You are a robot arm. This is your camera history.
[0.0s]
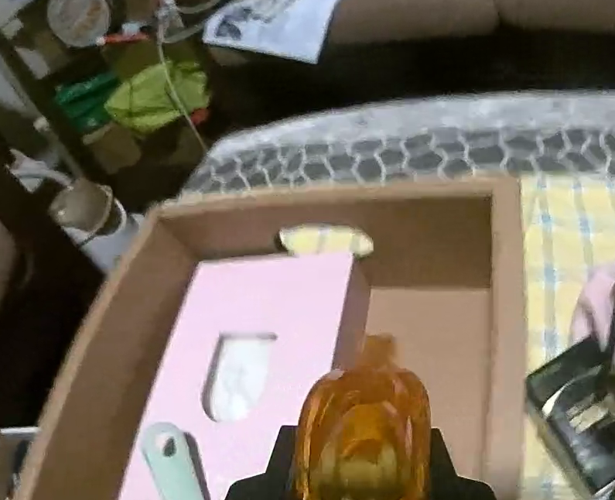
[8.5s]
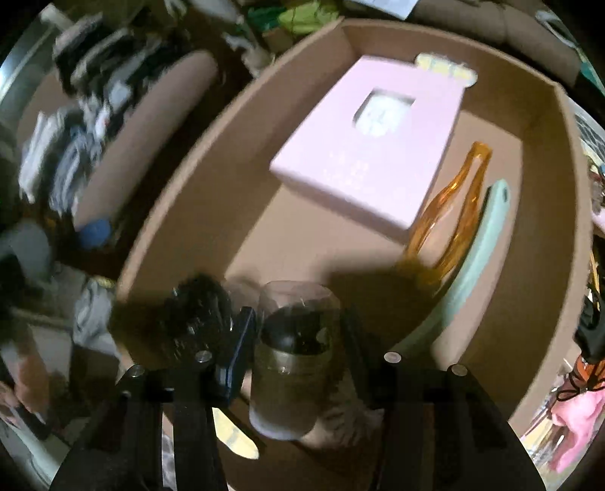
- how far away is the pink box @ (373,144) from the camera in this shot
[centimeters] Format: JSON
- {"answer_cm": 14.7}
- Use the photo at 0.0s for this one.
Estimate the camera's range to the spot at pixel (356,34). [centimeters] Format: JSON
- {"answer_cm": 85.0}
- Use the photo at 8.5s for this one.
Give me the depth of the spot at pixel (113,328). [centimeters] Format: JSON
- {"answer_cm": 13.4}
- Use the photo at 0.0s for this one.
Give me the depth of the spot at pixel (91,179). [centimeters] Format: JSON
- {"answer_cm": 121.9}
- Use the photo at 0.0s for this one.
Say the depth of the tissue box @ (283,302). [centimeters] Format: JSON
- {"answer_cm": 28.3}
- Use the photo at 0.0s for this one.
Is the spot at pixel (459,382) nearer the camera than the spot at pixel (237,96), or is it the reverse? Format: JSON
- {"answer": "spot at pixel (459,382)"}
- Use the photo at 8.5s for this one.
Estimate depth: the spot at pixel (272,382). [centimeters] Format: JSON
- {"answer_cm": 10.8}
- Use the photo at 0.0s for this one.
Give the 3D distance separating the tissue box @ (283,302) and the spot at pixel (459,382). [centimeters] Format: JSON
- {"answer_cm": 11.3}
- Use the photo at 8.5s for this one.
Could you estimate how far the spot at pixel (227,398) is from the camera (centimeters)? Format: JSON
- {"answer_cm": 6.6}
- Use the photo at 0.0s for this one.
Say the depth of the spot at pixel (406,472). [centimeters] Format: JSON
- {"answer_cm": 9.8}
